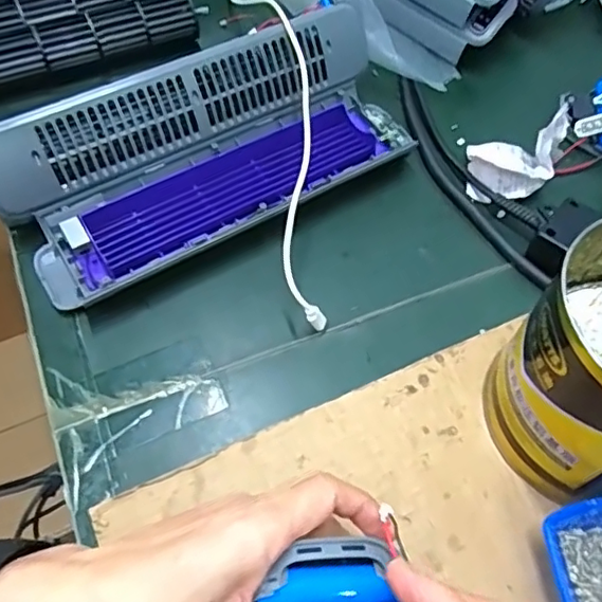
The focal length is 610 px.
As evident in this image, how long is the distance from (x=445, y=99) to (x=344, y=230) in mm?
166

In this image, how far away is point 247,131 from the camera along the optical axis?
0.46m

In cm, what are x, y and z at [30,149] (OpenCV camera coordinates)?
(-17.7, -9.9, 39.8)

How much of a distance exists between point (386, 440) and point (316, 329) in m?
0.08

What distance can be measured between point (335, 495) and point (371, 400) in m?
0.11

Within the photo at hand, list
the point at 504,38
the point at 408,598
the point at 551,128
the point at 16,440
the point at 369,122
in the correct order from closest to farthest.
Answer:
the point at 408,598 → the point at 551,128 → the point at 369,122 → the point at 504,38 → the point at 16,440

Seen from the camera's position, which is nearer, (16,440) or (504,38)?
(504,38)

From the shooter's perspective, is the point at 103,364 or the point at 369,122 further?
the point at 369,122

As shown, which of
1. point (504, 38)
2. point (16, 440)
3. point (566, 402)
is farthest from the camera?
point (16, 440)

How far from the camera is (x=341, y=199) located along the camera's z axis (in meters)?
0.46

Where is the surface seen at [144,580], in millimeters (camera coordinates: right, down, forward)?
(-62, 110, 244)

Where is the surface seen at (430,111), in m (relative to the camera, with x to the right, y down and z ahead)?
(0.107, -0.157, 0.502)

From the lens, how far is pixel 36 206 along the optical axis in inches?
16.17

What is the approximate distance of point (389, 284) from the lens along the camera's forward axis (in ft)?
1.39

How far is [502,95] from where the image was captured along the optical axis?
0.53 m

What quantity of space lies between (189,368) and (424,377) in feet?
0.49

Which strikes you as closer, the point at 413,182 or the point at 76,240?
the point at 76,240

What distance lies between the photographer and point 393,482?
351 millimetres

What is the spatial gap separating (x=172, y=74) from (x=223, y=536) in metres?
0.31

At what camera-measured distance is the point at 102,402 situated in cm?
37.4

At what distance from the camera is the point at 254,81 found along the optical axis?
44.8 cm

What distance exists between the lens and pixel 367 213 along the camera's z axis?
17.87 inches

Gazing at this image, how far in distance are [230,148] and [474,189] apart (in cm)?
18.8
